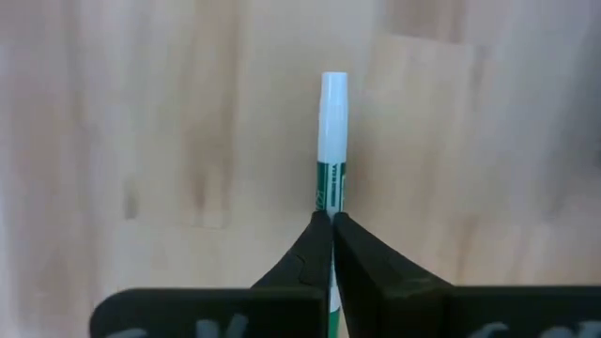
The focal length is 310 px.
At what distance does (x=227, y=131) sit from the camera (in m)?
0.109

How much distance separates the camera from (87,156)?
0.109 metres

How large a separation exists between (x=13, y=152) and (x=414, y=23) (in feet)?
0.483

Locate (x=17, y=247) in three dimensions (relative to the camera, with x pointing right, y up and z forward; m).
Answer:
(-0.111, -0.030, 0.118)

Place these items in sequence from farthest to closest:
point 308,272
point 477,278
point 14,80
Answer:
point 477,278 > point 14,80 > point 308,272

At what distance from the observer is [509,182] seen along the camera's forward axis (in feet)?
0.387

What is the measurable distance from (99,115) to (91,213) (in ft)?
0.125

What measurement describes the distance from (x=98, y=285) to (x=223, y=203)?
6.4 cm

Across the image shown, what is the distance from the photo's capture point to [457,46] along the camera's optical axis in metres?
0.104

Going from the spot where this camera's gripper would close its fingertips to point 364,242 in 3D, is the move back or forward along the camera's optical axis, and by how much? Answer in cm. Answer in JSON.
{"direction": "back", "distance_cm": 2.9}

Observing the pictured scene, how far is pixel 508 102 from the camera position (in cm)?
11.0

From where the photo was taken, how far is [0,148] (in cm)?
10.8

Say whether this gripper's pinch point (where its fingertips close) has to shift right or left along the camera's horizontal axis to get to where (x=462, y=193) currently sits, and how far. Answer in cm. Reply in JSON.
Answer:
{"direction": "right", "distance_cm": 5.2}

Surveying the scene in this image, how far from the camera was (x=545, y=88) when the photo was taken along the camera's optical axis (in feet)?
0.356

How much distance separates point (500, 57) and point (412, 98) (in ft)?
0.107

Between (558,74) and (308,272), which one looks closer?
(308,272)

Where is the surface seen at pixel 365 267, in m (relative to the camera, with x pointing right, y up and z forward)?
(0.014, -0.021, 0.067)

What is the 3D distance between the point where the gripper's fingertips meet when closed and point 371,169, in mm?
25

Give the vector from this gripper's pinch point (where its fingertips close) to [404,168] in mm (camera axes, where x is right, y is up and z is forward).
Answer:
(28, 19, 6)

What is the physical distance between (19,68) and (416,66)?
134 mm

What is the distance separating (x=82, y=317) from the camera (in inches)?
5.01

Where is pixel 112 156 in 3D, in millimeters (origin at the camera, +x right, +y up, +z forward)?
(-69, 5, 110)

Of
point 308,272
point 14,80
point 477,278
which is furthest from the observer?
point 477,278

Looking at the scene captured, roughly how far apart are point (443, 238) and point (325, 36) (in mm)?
91

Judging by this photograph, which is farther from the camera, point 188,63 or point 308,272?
point 188,63

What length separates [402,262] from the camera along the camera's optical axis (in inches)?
2.70

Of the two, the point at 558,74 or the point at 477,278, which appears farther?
the point at 477,278
